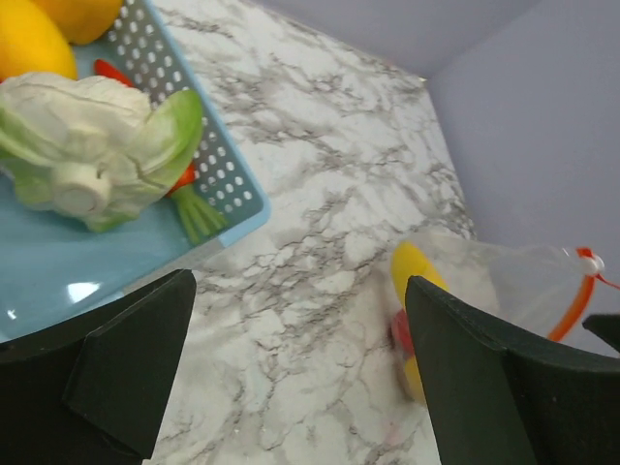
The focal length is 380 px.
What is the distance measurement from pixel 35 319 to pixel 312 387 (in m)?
0.262

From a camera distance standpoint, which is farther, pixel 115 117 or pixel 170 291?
pixel 115 117

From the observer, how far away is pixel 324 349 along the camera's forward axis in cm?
43.2

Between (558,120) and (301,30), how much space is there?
0.505 meters

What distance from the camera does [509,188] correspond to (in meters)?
0.777

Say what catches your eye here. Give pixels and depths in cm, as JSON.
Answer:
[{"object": "white-green vegetable", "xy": [92, 145], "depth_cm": 23.3}]

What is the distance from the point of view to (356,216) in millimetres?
546

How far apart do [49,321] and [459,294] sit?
60.0 centimetres

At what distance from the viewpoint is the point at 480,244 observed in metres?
0.788

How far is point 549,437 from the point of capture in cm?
6.0

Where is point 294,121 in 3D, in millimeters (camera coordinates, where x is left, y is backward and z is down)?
(24, -522, -159)

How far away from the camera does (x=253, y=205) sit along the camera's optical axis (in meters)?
0.337

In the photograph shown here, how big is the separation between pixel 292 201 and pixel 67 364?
0.404 meters

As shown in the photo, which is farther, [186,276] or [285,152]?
[285,152]

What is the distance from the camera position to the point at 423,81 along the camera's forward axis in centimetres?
86.7

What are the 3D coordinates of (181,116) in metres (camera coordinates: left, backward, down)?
(0.092, -0.265, -0.085)

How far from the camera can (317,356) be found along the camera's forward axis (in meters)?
0.423

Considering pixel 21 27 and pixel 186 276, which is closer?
pixel 186 276
